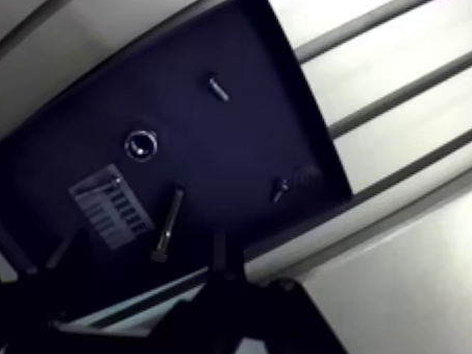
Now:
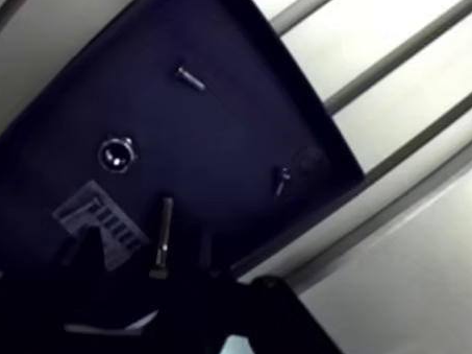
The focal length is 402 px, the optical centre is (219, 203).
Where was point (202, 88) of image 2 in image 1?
[226, 99]
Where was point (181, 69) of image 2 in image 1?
[212, 80]
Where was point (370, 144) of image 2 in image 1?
[361, 170]
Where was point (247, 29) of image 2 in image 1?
[273, 55]
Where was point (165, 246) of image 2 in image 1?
[168, 233]
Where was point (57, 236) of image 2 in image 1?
[70, 211]
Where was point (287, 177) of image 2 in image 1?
[285, 187]
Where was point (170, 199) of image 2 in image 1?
[181, 192]
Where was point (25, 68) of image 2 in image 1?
[69, 53]
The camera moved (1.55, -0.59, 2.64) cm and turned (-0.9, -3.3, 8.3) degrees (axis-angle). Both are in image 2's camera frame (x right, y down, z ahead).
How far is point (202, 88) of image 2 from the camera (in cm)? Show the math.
Match in image 1: (226, 99)
Lens distortion: small
With the camera's turn undone = (226, 99) rotated by (0.9, 3.3, -8.3) degrees = (234, 90)
Parallax in x = 234 − 202 = 32 px
Pixels from centre = 234 − 219 = 15 px
Depth = (focal length × move right − pixels from centre × move ahead) / parallax = (402 × 1.55 − 15 × 2.64) / 32 = (623.1 − 39.6) / 32 = 583.5 / 32 = 18.2 cm
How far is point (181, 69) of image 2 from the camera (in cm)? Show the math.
Match in image 1: (212, 80)
Lens distortion: too large to triangulate
Depth ≈ 17.3 cm
